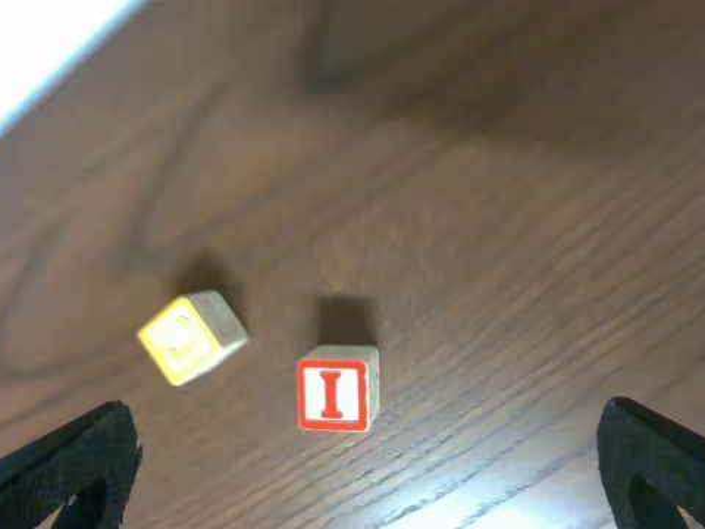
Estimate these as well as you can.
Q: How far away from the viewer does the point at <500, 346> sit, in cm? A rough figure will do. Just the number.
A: 21
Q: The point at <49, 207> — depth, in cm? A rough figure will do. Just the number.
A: 26
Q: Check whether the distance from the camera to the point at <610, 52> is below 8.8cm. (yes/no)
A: no
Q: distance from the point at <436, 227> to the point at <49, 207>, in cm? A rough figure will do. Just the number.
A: 21
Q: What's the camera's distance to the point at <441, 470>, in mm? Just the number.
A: 218
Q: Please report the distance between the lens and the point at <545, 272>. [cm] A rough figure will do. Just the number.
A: 21
